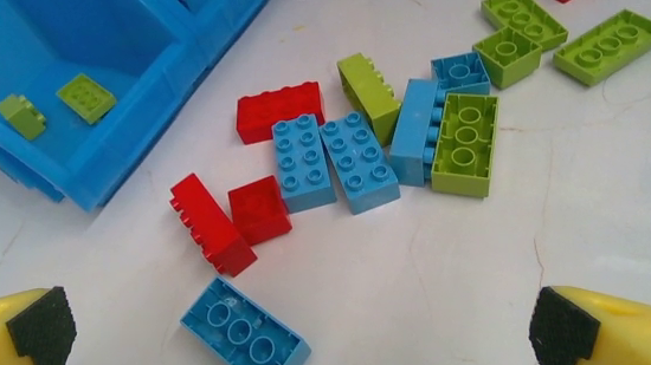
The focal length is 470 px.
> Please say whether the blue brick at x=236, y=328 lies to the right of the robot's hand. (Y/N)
N
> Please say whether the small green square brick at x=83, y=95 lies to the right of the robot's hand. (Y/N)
N
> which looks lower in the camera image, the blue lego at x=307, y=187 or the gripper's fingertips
the gripper's fingertips
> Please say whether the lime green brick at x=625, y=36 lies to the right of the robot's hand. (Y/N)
Y
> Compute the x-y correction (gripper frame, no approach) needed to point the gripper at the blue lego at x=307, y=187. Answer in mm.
7 millimeters to the right / 80 millimeters down
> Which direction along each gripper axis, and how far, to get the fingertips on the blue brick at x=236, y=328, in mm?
30 millimeters to the left / 121 millimeters down / 104 millimeters forward
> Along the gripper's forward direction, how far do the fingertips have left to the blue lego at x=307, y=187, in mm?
about 177 millimeters
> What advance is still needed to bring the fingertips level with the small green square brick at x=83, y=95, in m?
about 0.328 meters
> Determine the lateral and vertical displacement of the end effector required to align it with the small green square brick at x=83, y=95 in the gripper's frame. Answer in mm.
193 millimeters to the left / 75 millimeters down
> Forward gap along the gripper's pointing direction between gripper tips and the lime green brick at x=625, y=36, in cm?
about 24.4 centimeters
